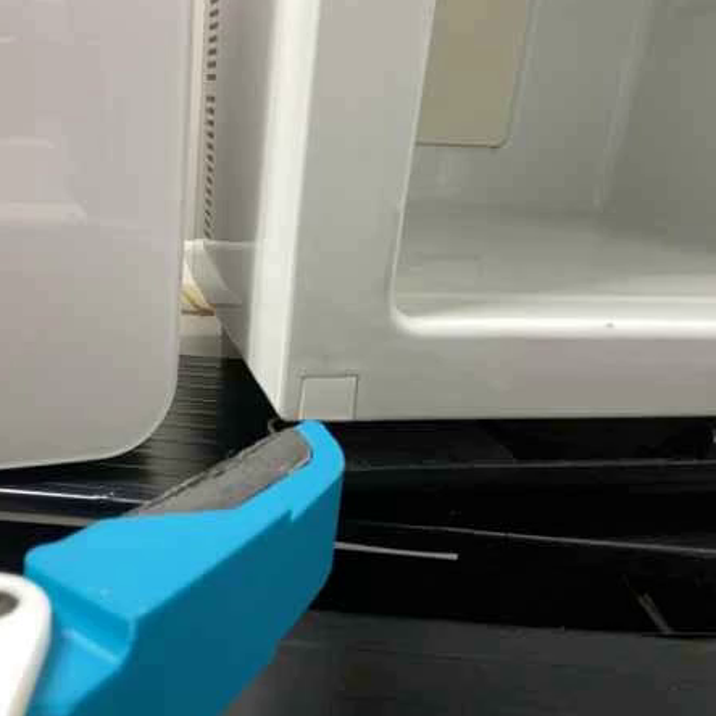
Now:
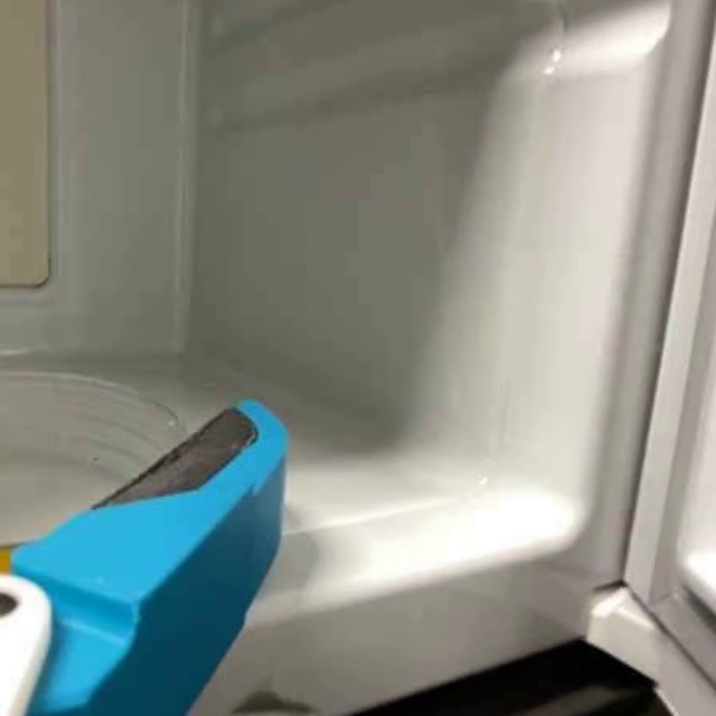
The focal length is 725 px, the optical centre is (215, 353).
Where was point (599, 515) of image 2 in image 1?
out of view
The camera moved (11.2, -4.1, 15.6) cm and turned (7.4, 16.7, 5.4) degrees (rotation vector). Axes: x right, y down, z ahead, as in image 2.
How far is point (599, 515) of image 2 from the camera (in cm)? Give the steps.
In image 1: out of view, so can't triangulate
Estimated depth ≈ 18.4 cm
